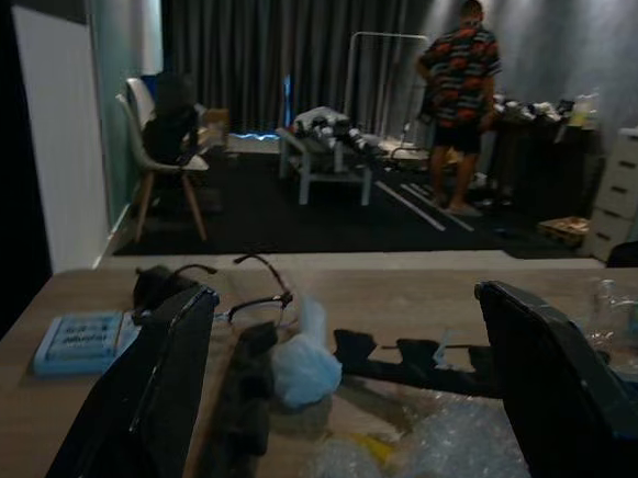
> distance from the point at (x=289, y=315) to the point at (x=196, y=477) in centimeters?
20.0 centimeters.
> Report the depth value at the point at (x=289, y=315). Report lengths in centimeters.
44.3 centimeters.
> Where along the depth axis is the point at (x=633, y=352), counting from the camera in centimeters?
42.8 centimeters.
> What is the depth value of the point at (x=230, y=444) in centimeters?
27.1 centimeters.
